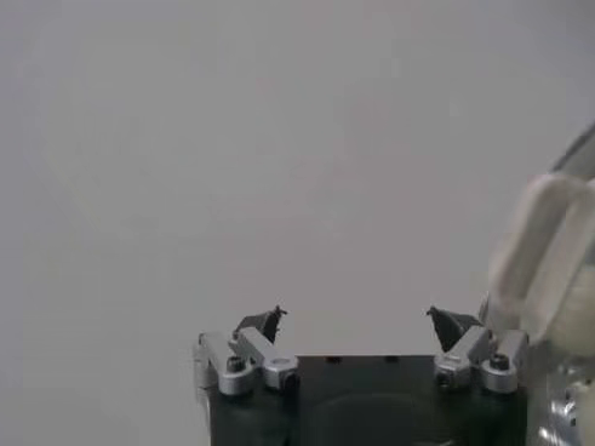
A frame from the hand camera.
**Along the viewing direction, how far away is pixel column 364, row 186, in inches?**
That's 22.1 inches.

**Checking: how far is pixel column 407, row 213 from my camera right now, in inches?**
Estimated at 22.1 inches.

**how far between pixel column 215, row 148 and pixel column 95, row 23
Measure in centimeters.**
About 22.9 centimeters.

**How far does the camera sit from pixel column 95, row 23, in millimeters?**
It's roughly 558 millimeters from the lens.

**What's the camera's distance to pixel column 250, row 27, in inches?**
Looks like 22.3 inches.

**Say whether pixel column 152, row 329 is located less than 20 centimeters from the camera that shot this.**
no

